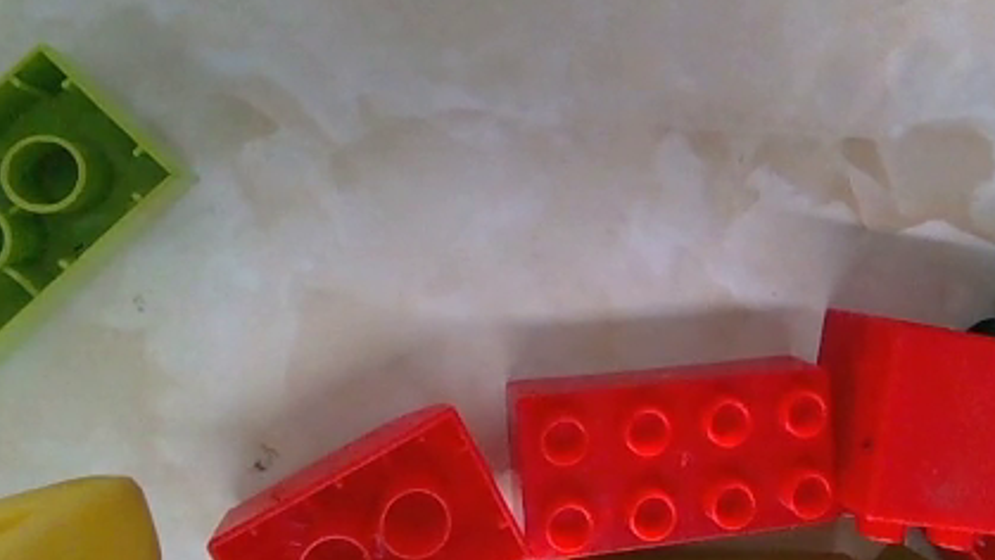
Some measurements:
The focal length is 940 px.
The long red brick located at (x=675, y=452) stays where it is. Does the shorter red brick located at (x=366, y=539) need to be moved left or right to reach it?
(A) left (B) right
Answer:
(B)
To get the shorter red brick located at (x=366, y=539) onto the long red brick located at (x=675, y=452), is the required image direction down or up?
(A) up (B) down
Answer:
(A)
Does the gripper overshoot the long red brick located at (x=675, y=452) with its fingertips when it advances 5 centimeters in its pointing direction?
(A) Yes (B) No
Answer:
(B)
